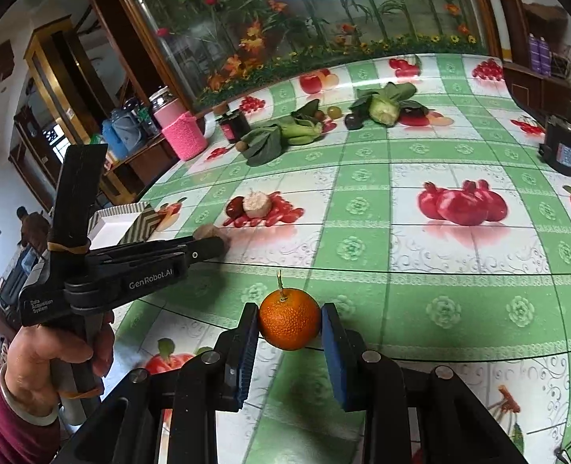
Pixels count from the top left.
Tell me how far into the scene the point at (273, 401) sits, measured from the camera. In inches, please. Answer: Roughly 4.7 inches.
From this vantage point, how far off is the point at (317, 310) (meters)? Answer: Roughly 0.113 meters.
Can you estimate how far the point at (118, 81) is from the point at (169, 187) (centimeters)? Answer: Roughly 227.3 centimeters.
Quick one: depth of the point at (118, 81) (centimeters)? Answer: Roughly 162.1 centimeters.
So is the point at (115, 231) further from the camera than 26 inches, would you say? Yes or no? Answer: No.
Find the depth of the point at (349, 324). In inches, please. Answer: Roughly 5.5 inches.
